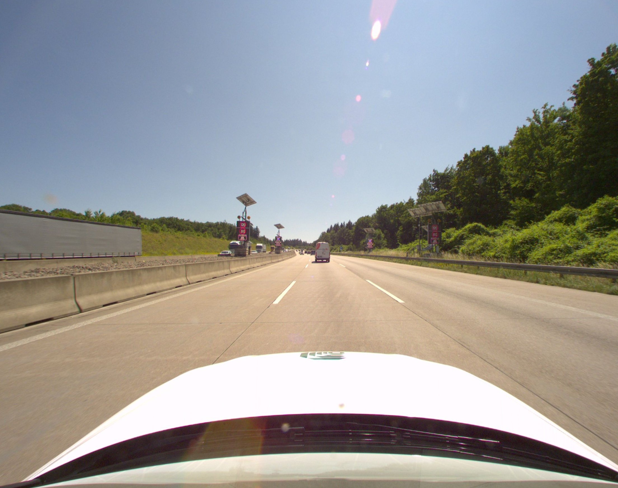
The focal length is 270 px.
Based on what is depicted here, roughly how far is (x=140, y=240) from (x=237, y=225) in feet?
34.1

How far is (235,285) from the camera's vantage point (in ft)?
41.4

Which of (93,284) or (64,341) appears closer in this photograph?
(64,341)

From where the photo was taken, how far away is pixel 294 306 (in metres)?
7.66

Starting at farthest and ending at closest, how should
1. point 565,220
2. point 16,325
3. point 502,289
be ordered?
point 565,220 > point 502,289 > point 16,325

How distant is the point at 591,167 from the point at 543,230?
413 inches

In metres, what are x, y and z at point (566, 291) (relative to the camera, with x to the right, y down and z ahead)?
(8.76, 1.60, 8.89)

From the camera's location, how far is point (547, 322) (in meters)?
5.28

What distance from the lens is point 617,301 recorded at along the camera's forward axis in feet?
23.4

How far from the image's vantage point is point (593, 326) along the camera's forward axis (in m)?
4.93

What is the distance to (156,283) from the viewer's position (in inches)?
434

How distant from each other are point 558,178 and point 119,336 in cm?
3840

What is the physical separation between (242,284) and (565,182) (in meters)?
32.5

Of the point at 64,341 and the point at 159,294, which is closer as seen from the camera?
the point at 64,341

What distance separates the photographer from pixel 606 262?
12.2 metres

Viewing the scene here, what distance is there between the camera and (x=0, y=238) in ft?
54.3

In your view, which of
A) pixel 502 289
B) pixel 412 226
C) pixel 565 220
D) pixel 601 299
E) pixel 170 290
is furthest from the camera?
pixel 412 226

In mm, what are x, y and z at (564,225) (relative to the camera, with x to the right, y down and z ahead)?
(17508, -1252, 17993)

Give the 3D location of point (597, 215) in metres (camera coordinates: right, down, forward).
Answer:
(17.58, -1.70, 15.97)

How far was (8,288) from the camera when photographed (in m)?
5.91

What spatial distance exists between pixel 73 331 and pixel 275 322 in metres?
4.04

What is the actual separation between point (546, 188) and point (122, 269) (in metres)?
43.5
